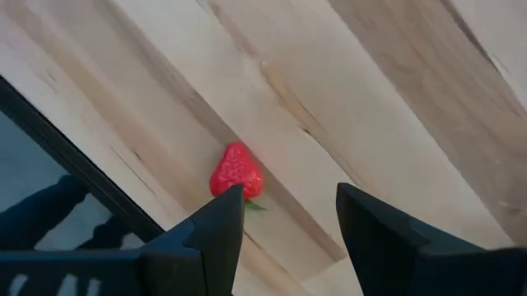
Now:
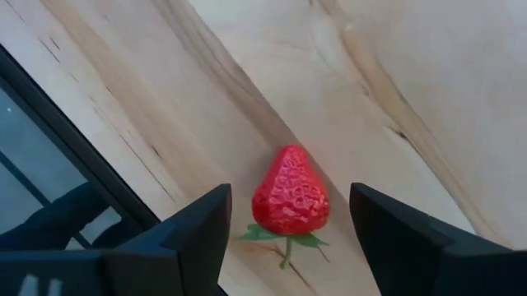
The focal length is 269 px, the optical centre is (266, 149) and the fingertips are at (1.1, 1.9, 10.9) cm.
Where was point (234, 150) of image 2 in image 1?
[195, 150]
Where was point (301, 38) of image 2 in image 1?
[235, 70]
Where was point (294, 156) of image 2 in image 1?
[236, 149]
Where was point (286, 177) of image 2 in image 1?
[230, 163]
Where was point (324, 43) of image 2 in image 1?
[250, 74]
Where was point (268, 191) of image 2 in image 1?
[218, 173]
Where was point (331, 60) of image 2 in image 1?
[256, 84]
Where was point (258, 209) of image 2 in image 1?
[211, 183]
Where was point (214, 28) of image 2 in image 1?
[175, 64]
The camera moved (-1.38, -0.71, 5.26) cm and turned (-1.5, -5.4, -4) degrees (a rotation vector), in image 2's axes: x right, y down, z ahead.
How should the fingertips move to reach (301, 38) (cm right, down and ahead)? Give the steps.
In image 1: (235, 70)
Lens distortion: small
Corrected for the turn = (235, 70) rotated by (1.5, 5.4, 4) degrees = (266, 62)
Shift in x = 266 - 301 = -35 px
Pixels from centre = 266 - 266 = 0 px
Depth = (focal length * move right - pixels from centre * move ahead) / shift = (269 * (-1.38) - 0 * 5.26) / (-35) = (-371.22 - 0) / (-35) = -371.22 / (-35) = 10.6 cm
Right of the camera = (x - centre x) * depth / focal length = (301 - 266) * 10.6 / 269 = 1.4 cm
Down from the camera = (y - centre y) * depth / focal length = (38 - 149) * 10.6 / 269 = -4.4 cm
From the fingertips = (right, down, depth) - fingertips = (1.4, -4.4, 10.6) - (1.1, 1.9, 10.9) = (0.3, -6.3, -0.3) cm
Between the fingers? no
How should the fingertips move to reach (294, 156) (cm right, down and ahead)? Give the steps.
In image 1: (236, 149)
Lens distortion: small
Corrected for the turn = (236, 149) rotated by (1.5, 5.4, 4) degrees = (262, 141)
Shift in x = 262 - 294 = -32 px
Pixels from centre = 262 - 266 = -4 px
Depth = (focal length * move right - pixels from centre * move ahead) / shift = (269 * (-1.38) - (-4) * 5.26) / (-32) = (-371.22 - (-21.04)) / (-32) = -350.18 / (-32) = 10.9 cm
Right of the camera = (x - centre x) * depth / focal length = (294 - 266) * 10.9 / 269 = 1.1 cm
Down from the camera = (y - centre y) * depth / focal length = (156 - 149) * 10.9 / 269 = 0.3 cm
From the fingertips = (right, down, depth) - fingertips = (1.1, 0.3, 10.9) - (1.1, 1.9, 10.9) = (0.0, -1.6, 0.0) cm
Between the fingers? maybe
